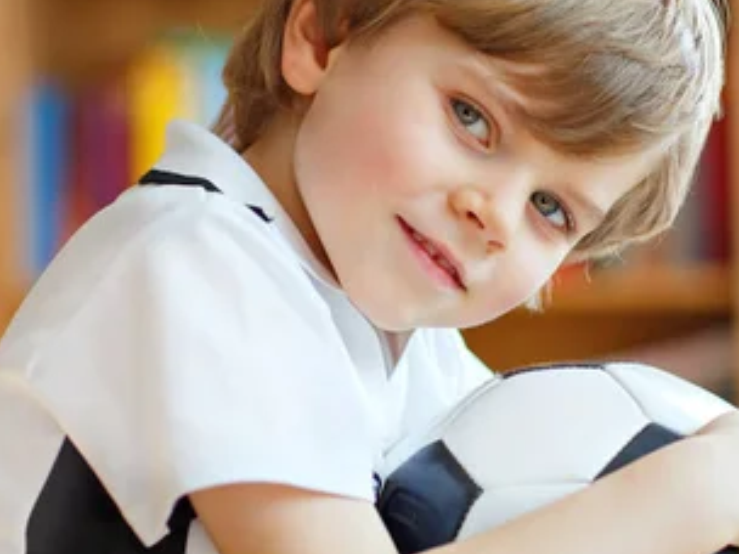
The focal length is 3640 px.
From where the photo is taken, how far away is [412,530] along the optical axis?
6.80 ft

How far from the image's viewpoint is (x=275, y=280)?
6.60 feet

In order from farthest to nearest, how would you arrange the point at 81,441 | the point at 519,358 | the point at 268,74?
the point at 519,358 → the point at 268,74 → the point at 81,441

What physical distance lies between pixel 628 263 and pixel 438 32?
118 inches

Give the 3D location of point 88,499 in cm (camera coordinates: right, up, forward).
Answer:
(-16, -12, 203)

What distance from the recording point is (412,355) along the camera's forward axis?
2.54 meters

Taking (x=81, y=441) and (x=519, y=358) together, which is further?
(x=519, y=358)

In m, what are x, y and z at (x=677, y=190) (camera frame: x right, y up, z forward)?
(0.21, 0.06, 2.44)

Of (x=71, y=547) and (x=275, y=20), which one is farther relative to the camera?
(x=275, y=20)

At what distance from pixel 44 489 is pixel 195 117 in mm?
3172

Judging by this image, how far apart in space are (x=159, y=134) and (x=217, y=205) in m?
3.21

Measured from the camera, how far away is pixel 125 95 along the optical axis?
5.30m

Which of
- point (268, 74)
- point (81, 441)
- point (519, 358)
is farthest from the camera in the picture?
point (519, 358)

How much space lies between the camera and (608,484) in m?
1.99

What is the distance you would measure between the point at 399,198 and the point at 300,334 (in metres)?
0.16

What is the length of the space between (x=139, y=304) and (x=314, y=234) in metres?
0.33

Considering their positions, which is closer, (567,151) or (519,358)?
(567,151)

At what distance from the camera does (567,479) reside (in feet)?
6.81

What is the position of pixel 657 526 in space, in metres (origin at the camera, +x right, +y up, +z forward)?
(0.16, -0.13, 1.96)

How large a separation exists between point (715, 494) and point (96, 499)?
0.35 m

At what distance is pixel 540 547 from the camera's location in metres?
1.94

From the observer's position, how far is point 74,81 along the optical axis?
5774 millimetres

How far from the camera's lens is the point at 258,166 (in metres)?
2.36
